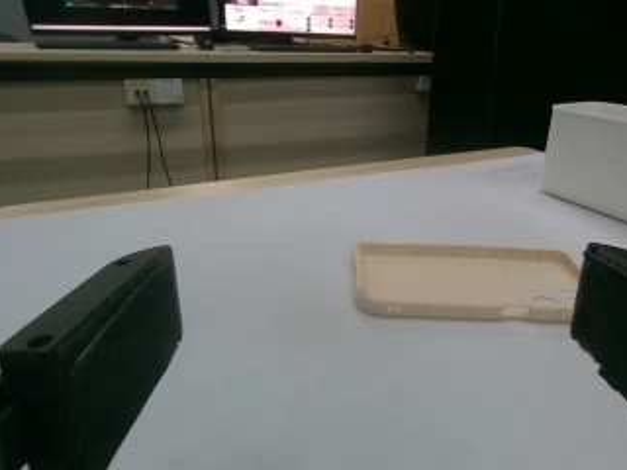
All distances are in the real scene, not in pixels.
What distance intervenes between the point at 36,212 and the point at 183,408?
0.352 metres

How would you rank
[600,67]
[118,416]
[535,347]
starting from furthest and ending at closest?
1. [600,67]
2. [535,347]
3. [118,416]

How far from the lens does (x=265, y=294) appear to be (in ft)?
0.942

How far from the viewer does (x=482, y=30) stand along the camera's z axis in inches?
51.02

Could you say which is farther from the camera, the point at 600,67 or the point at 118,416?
the point at 600,67

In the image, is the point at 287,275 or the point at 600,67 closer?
the point at 287,275

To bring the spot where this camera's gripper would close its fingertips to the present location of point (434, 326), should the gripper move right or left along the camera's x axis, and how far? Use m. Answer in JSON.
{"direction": "right", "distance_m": 0.059}

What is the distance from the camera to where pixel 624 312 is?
0.249ft

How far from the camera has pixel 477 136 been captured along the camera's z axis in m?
1.406

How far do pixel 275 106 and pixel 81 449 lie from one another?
1.603 m

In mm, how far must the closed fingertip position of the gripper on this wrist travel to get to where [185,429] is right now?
134

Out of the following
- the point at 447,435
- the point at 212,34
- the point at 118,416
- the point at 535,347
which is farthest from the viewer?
the point at 212,34

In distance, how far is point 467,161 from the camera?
632mm

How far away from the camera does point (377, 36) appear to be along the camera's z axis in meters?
2.075

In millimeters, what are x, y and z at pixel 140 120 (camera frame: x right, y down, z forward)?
(-551, -366, 1379)

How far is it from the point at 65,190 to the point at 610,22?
158.8 cm

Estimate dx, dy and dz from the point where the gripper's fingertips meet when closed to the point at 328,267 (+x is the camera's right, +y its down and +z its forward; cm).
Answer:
(-0.4, 1.7, 20.6)

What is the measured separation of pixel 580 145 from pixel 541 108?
3.018ft

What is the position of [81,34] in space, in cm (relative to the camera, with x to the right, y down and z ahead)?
(-81.7, -70.9, 153.1)

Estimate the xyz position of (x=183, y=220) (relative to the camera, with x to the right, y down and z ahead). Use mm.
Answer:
(-117, -13, 390)

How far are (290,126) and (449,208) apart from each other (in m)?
1.292

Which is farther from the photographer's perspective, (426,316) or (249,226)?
(249,226)

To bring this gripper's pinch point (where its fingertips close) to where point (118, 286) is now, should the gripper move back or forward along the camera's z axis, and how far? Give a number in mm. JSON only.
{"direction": "back", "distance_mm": 38}

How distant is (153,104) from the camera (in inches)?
54.25

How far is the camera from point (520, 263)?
0.327 meters

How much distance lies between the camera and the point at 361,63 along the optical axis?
1262 millimetres

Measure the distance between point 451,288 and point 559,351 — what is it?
78 millimetres
